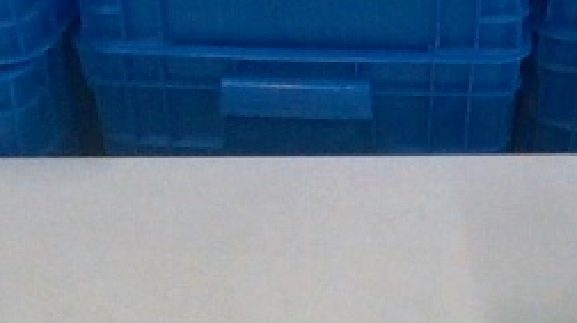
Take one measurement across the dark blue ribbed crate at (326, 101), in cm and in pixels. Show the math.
True span ≈ 29.6 cm
Opposite edges: (96, 97), (515, 106)
Span in pixels = √((515 − 96)² + (106 − 97)²) = 419 px
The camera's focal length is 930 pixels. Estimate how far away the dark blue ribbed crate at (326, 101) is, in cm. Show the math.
Distance from the camera = focal length × true span ÷ span in pixels = 930 × 29.6 ÷ 419 = 65.7 cm
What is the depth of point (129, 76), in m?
0.64
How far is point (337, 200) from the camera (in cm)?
56.6
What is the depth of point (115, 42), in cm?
63.1
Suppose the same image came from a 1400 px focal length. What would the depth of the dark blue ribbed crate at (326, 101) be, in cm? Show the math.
Distance from the camera = focal length × true span ÷ span in pixels = 1400 × 29.6 ÷ 419 = 98.9 cm
